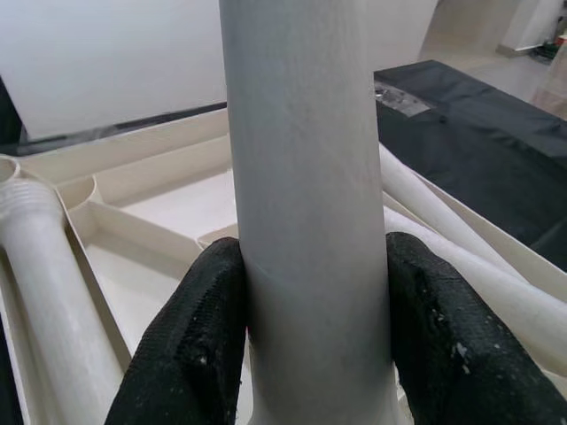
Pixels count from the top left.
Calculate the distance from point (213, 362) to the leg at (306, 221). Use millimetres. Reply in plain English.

~31 mm

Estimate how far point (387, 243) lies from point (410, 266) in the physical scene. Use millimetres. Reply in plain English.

My estimate is 11 mm.

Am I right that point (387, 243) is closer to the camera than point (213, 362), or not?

No.

